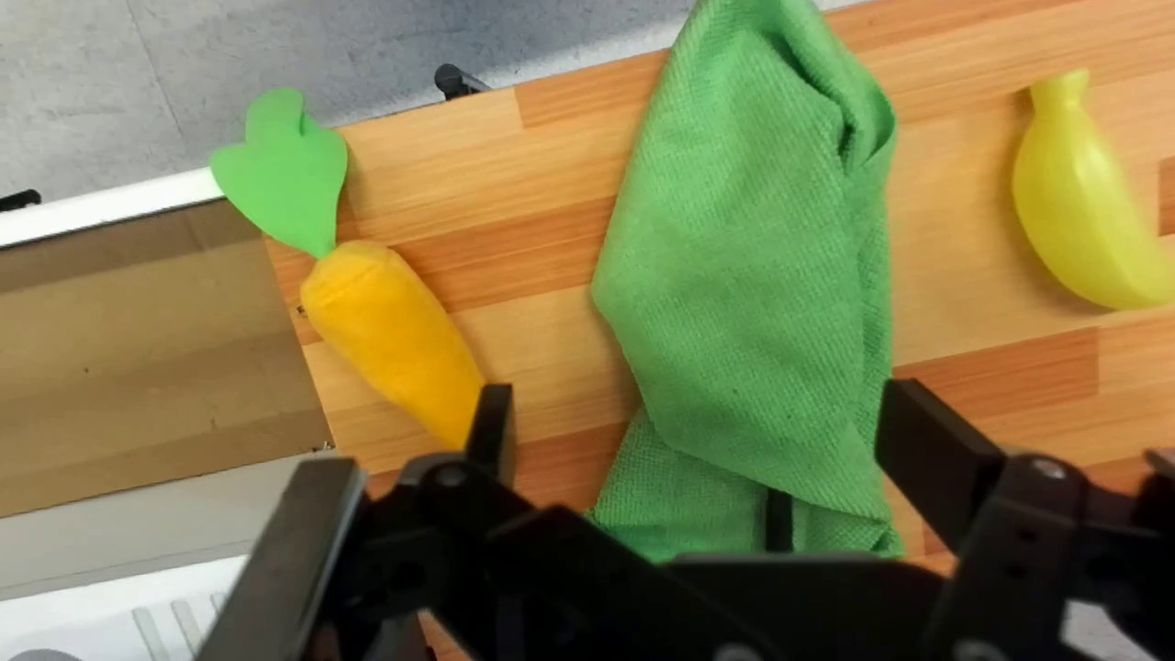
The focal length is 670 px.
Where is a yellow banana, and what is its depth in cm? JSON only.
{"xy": [1082, 201], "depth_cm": 23.1}
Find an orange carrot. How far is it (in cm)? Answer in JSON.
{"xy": [395, 330], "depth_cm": 24.4}
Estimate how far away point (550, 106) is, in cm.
25.9
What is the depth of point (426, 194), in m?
0.268
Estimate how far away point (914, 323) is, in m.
0.269
